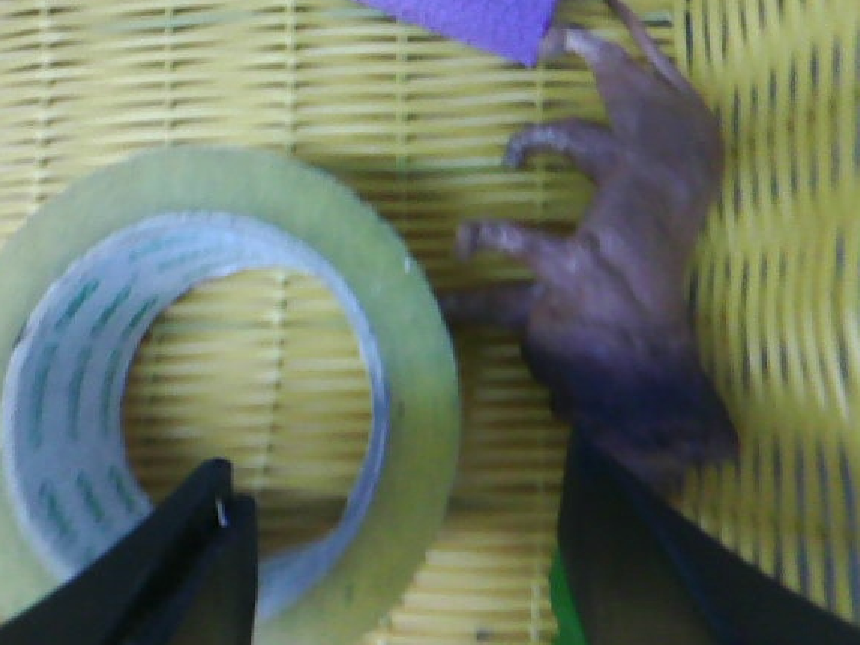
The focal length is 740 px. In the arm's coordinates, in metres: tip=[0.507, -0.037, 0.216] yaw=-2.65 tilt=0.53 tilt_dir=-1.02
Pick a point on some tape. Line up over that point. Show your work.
Tape: at (41, 492)
Spot straight below the gripper: (412, 493)
Error right in the image: about -0.080 m
Error up in the image: about 0.001 m
Image right, in the arm's axes = (cos(yaw), sin(yaw)) = (cos(-2.65), sin(-2.65)) = (-0.882, -0.472)
Image up, in the arm's axes = (-sin(yaw), cos(yaw)) = (0.472, -0.882)
Move = error right * image right + error up * image up = -0.080 * (-0.882, -0.472) + 0.001 * (0.472, -0.882) = (0.071, 0.037) m
Goal = tip + move = (0.507, -0.037) + (0.071, 0.037) = (0.578, 0.000) m
Distance to move = sqrt(0.071^2 + 0.037^2) = 0.080 m
Already lined up (within 0.02 m)? 0.080 >= 0.02, so no
